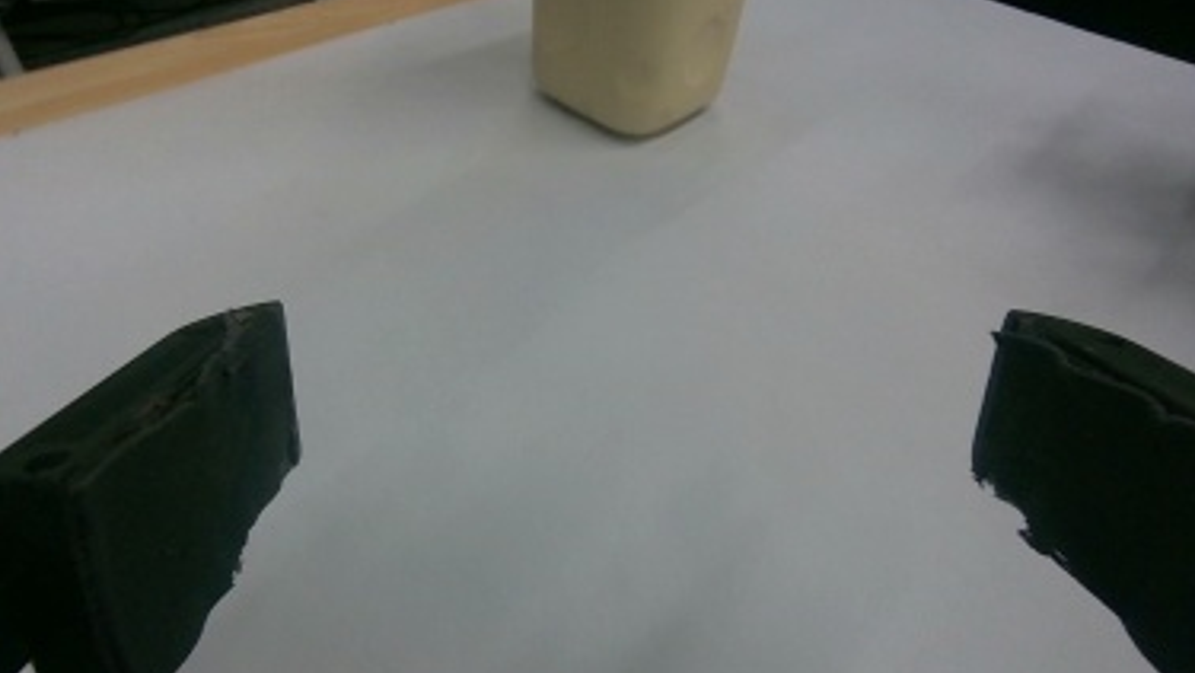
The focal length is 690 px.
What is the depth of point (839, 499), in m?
0.206
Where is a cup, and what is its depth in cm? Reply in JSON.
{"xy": [638, 23], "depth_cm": 29.5}
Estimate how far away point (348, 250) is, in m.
0.265
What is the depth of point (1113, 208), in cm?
33.7
